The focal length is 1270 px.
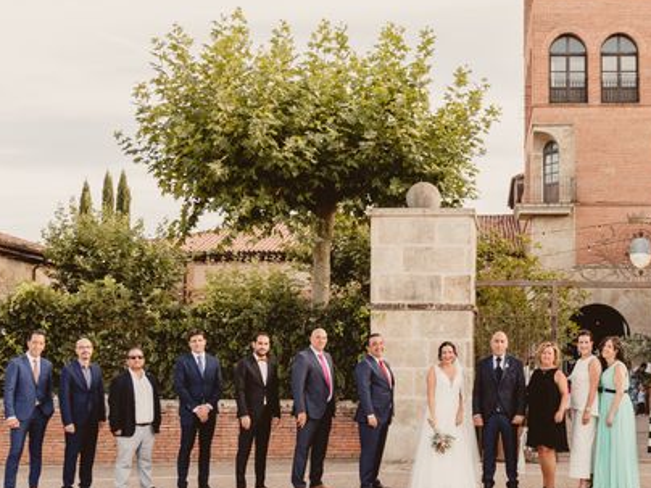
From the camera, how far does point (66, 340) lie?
63.1ft

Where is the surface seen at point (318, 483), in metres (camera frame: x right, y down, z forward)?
(-0.08, 2.66, 14.08)

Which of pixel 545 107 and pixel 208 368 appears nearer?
pixel 208 368

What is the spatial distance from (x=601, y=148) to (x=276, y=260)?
43.2ft

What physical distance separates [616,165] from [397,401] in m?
31.7

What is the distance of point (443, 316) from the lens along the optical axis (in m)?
15.9

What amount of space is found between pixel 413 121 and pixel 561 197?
25827 millimetres

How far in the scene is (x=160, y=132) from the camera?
21.3m

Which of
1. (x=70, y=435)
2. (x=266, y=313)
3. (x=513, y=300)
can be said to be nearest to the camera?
(x=70, y=435)

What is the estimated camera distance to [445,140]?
2095 cm

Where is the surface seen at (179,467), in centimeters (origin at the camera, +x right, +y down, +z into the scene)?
(-157, 242, 1373)

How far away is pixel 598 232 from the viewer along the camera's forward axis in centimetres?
4555

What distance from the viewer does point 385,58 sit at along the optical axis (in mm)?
21776

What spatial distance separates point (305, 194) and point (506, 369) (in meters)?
8.12

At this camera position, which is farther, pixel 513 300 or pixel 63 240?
pixel 63 240

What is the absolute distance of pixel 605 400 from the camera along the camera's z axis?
1373 centimetres

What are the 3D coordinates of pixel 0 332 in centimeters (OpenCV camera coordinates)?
(-491, 134, 1925)

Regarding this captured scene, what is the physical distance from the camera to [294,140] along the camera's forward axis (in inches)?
794

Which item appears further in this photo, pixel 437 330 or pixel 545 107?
pixel 545 107

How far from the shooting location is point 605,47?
151ft

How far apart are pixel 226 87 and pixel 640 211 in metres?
27.8

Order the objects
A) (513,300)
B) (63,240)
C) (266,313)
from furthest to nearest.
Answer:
(63,240) → (513,300) → (266,313)

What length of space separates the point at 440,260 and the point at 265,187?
5610mm
